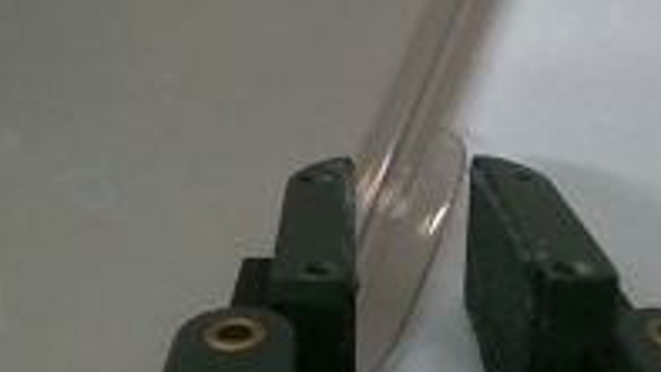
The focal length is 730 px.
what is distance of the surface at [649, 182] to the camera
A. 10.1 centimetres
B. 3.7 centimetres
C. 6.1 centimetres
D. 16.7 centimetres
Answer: A.
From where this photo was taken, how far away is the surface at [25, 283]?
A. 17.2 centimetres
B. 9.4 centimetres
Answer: A.
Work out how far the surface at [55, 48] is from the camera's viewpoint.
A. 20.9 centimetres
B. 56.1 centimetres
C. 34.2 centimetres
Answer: A.
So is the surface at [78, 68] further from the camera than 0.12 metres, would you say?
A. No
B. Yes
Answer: B.
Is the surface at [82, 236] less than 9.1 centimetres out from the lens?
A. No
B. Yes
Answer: A.
